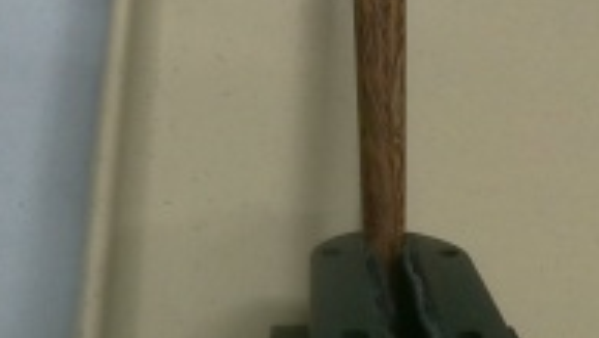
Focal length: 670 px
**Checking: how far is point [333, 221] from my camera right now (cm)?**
Around 12.1 centimetres

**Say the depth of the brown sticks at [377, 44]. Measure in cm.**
Around 13.4 centimetres

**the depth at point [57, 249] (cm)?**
Around 10.6 centimetres

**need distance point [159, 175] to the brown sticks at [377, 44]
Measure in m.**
Around 0.050 metres

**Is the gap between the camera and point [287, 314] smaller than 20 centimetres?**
Yes

